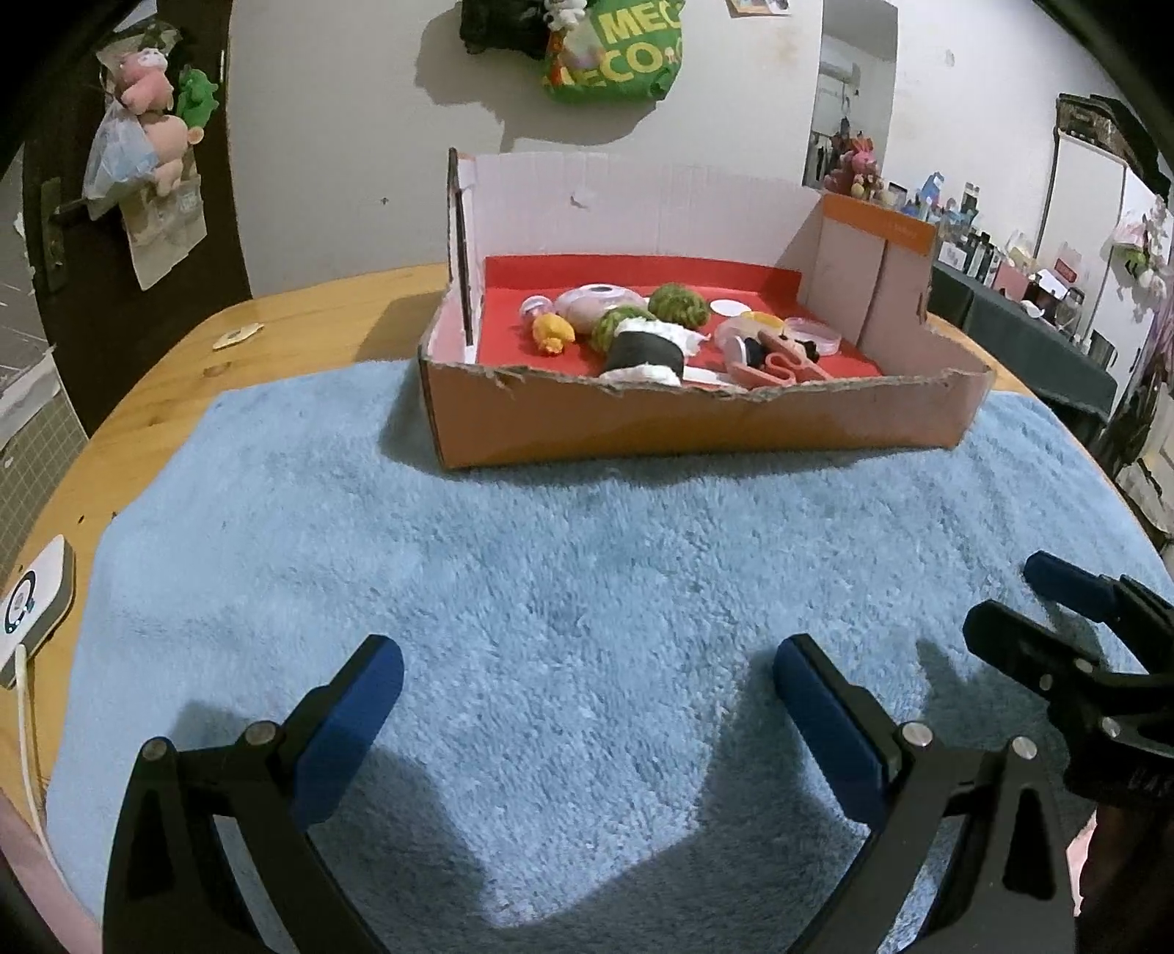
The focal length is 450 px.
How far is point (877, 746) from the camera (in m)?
0.061
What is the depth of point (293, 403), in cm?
19.7
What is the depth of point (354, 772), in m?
0.074
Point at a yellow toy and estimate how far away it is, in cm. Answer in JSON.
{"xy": [552, 332], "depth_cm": 21.8}
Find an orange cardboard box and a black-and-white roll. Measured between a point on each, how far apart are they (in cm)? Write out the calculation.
Orange cardboard box: pixel (862, 260), depth ≈ 24.6 cm
Black-and-white roll: pixel (646, 349), depth ≈ 18.1 cm
Offset in the image plane ≈ 21.0 cm
Depth offset = 24.6 − 18.1 = 6.5 cm
Distance = √(offset in the image plane² + depth offset²) = √(21.0² + 6.5²) = 22.0 cm
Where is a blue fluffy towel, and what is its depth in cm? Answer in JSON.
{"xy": [588, 766], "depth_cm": 9.6}
